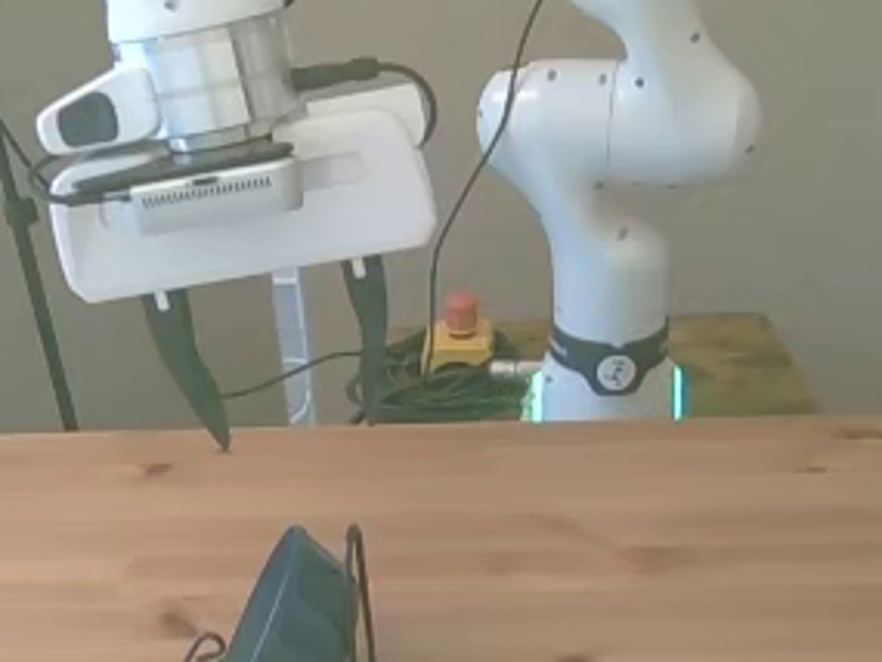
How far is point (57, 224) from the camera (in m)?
0.63
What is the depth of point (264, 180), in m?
0.62
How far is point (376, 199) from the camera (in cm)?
62.4
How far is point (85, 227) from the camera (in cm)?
63.7
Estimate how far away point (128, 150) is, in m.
0.61
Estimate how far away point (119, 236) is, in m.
0.64
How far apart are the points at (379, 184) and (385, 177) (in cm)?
0.5
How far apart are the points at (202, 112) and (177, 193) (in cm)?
5.8
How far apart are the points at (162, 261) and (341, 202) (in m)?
0.10
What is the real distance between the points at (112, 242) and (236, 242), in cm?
6.6
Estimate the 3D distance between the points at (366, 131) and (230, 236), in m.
0.09
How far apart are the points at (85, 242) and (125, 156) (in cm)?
5.7
